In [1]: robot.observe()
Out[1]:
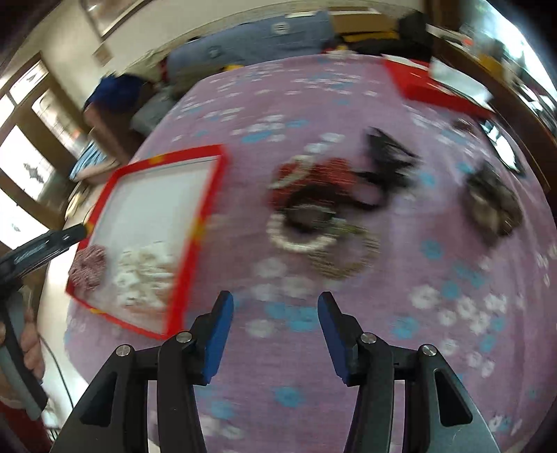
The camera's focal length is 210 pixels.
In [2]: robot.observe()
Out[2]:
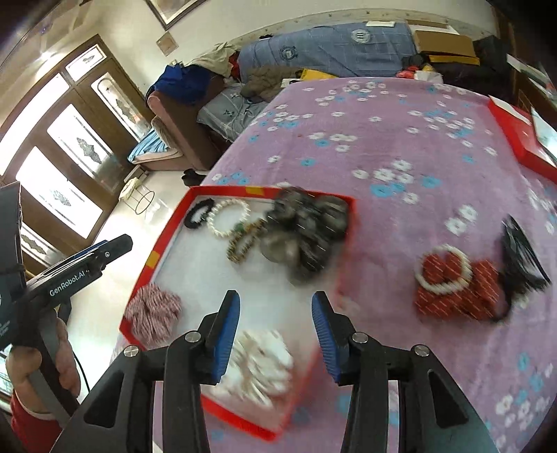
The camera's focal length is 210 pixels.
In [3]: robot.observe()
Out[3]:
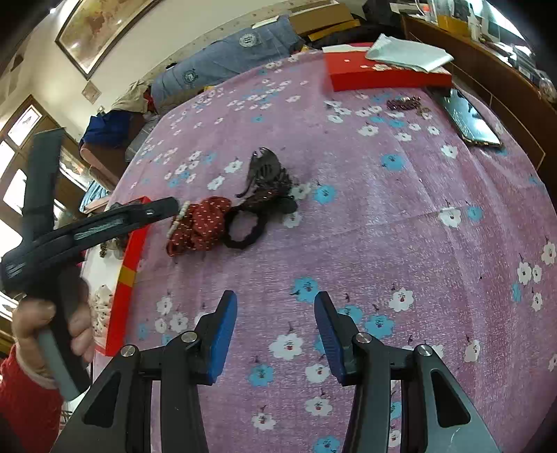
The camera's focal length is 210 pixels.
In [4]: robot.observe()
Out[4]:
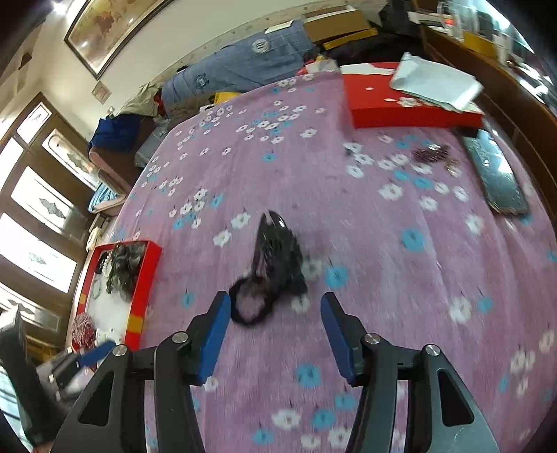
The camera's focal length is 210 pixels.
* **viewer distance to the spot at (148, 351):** 6.7 cm.
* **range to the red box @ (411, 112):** 22.2 cm.
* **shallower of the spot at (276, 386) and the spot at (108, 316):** The spot at (276, 386).
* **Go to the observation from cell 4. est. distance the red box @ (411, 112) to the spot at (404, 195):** 14.7 cm.
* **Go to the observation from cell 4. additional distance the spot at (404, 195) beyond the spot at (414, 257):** 3.1 cm.
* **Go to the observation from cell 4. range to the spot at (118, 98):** 162.7 cm.
